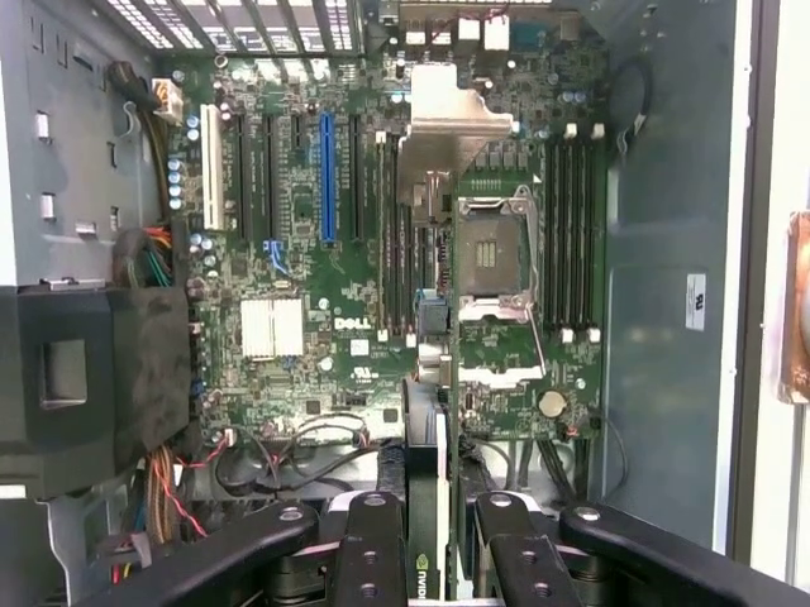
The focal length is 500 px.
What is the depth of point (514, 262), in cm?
37.1
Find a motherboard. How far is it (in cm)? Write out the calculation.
Position in the image: (333, 294)
Endpoints: (188, 240), (602, 225)
Apparent size = √((602 − 188)² + (240 − 225)²) = 414 px
Actual size ≈ 30.3 cm
Depth = focal length × actual size / apparent size = 500 × 30.3 / 414 = 36.6 cm
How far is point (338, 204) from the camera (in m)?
0.363
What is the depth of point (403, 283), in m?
0.367
